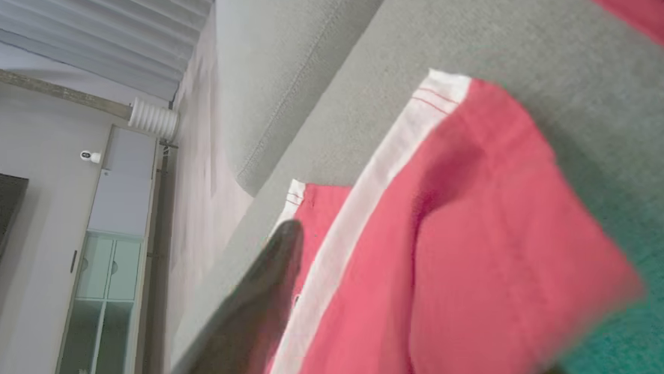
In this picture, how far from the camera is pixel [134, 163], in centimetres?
Depth: 280.2 cm.
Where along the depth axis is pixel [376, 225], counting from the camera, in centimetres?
The depth is 15.3 cm.
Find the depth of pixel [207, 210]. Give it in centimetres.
Roughly 197.6 cm.
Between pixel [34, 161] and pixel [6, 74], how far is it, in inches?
I get 32.2 in.
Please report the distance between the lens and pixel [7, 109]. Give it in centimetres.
Estimated at 293.8 cm.
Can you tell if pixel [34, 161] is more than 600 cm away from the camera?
nope
